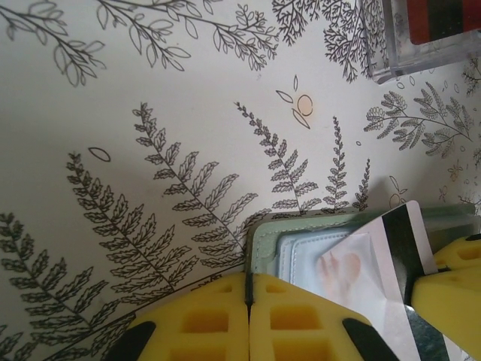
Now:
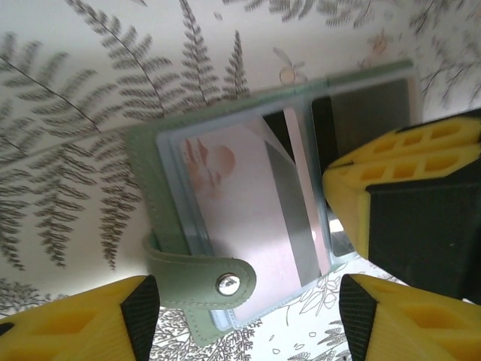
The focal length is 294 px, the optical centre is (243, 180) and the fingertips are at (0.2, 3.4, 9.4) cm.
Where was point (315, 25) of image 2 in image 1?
[419, 154]
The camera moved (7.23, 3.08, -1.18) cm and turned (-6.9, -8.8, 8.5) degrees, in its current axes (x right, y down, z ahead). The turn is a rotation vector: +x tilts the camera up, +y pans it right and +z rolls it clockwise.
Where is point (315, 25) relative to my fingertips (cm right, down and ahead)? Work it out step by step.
Same point in image 1: (419, 154)
Lens distortion: small
Without the rotation = (419, 154) rotated by (6.9, 8.8, -8.5) degrees = (483, 79)
Parallax in x = 483 - 315 = 168 px
Pixels from centre = 483 - 243 = 240 px
Depth = (focal length * move right - pixels from centre * move ahead) / parallax = (294 * 7.23 - 240 * (-1.18)) / 168 = (2125.62 - (-283.2)) / 168 = 2408.82 / 168 = 14.3 cm
Right of the camera ≈ 3.6 cm
Down from the camera ≈ -7.7 cm
Offset = (right, down, depth) - fingertips = (3.6, -7.7, 14.3) - (0.2, 3.4, 9.4) = (3.4, -11.1, 4.9) cm
Would the fingertips close on that exact spot? no
